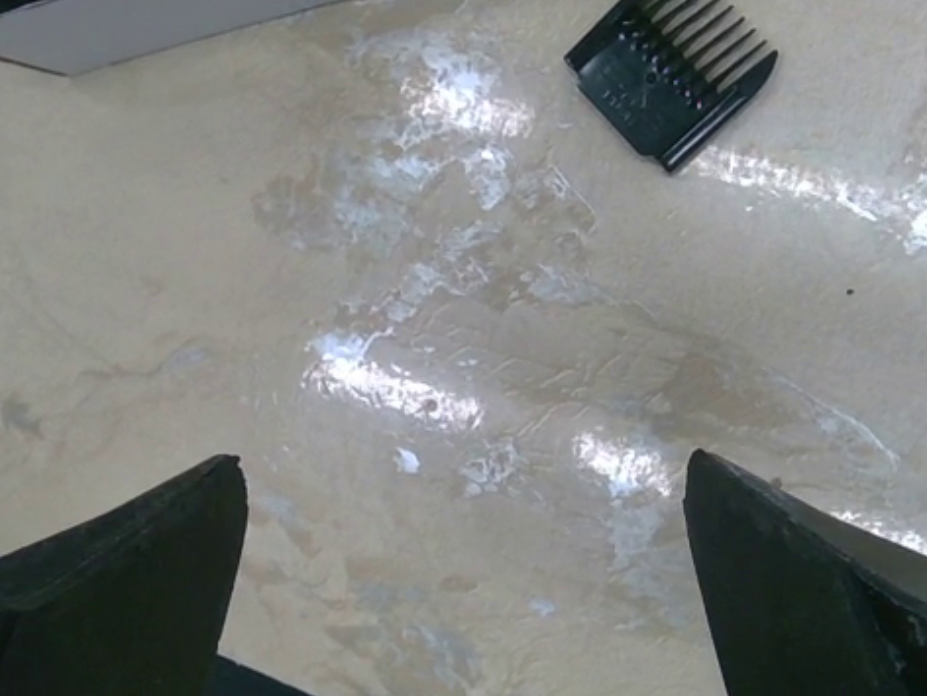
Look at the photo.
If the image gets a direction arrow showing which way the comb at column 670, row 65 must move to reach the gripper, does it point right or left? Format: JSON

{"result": "left"}

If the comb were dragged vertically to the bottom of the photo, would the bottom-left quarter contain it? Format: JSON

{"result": "no"}

